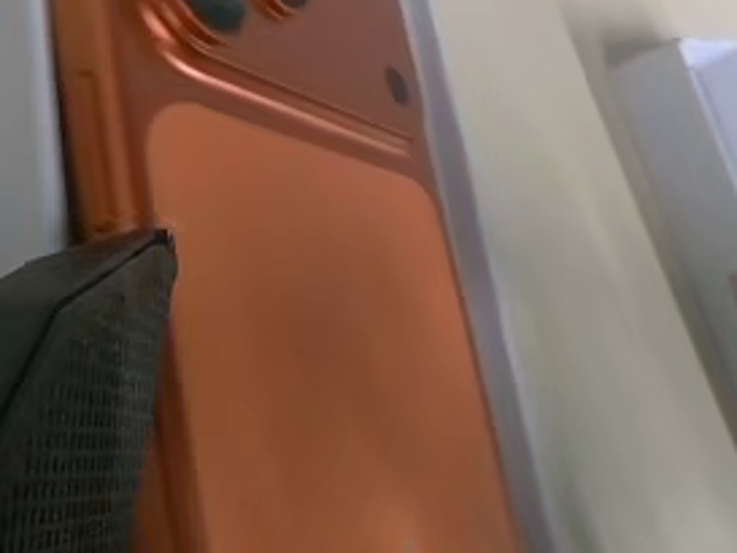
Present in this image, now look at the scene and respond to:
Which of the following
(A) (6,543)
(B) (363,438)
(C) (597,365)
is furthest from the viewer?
(C) (597,365)

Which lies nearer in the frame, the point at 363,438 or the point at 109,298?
the point at 109,298

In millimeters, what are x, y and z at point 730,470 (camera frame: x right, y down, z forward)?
(106, 57, 313)

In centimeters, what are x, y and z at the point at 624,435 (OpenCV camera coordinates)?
(6.2, 3.8, 25.9)

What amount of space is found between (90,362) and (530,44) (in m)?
0.235

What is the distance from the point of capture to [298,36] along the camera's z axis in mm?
158

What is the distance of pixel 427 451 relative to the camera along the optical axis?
155 millimetres

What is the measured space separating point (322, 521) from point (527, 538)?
6.0 centimetres

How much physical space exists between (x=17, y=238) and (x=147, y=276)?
2.7cm

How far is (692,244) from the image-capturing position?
34.3 cm

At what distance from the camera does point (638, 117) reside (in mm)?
349

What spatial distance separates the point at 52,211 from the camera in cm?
11.6

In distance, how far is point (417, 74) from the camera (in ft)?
0.623

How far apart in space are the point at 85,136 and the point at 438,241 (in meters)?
0.074

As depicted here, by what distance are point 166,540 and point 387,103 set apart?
0.090 meters

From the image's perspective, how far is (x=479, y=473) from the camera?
0.168 m

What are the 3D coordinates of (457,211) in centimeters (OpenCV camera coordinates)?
(1.7, -1.3, 20.3)

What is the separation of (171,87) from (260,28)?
25mm

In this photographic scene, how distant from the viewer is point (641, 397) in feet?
0.905

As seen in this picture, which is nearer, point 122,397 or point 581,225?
point 122,397

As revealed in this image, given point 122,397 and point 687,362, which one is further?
point 687,362

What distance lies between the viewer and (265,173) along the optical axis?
0.464ft

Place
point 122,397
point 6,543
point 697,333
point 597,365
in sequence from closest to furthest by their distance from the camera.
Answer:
point 6,543
point 122,397
point 597,365
point 697,333
